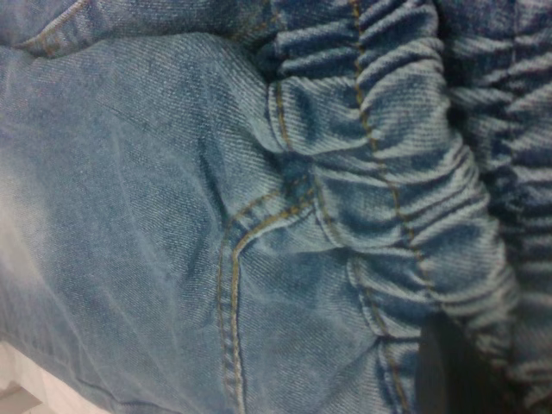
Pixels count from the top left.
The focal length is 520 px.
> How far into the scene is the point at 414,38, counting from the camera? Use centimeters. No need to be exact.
10 cm.
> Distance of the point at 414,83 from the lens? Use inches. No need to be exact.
4 in.
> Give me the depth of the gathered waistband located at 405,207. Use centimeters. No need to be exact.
11 cm.
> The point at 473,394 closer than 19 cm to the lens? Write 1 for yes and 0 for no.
1
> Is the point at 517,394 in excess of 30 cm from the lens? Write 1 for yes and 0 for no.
0
